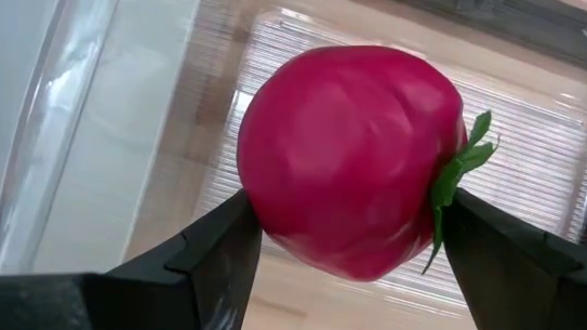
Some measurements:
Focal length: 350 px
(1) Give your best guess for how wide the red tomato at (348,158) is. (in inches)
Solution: 2 inches
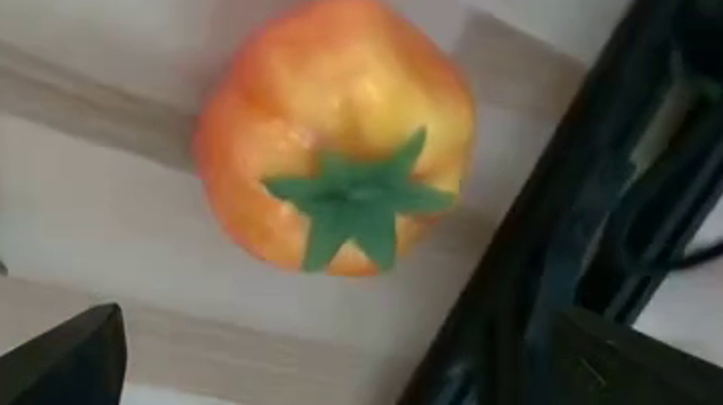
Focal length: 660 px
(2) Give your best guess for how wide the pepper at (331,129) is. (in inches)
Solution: 3 inches
